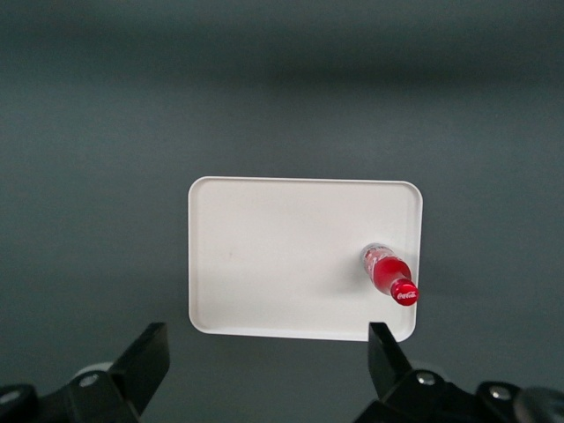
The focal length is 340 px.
Quick one: depth of the point at (x=38, y=127)? Give it in m.
0.572 metres
In the actual world, the tray at (x=282, y=265) is how far from the point at (x=281, y=88)? Give it in m. Not visible? Then just say "null".
0.289 metres
